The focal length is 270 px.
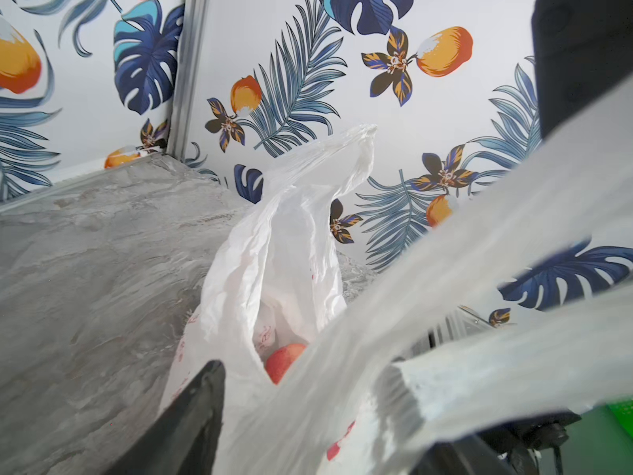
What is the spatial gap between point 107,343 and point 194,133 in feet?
1.671

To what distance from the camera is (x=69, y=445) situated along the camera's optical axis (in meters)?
0.239

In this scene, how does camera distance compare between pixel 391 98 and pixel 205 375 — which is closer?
pixel 205 375

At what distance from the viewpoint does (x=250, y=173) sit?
2.200 feet

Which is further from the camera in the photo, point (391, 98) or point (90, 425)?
point (391, 98)

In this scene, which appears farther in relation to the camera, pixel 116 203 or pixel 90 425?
pixel 116 203

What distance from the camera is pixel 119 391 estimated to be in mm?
280

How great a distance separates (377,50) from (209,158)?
457mm

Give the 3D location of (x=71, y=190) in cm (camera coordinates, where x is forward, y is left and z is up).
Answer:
(43.4, 41.5, 7.5)

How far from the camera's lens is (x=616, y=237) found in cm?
53.4

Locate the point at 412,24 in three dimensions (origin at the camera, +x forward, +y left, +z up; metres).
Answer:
(0.462, -0.171, 0.356)

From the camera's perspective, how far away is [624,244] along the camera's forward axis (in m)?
0.536

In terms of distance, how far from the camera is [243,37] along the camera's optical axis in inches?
20.95

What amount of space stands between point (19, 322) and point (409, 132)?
25.15 inches

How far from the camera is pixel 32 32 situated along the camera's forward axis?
321mm

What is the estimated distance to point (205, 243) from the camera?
479mm

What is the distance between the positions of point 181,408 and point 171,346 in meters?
0.311

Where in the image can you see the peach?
[285,361]
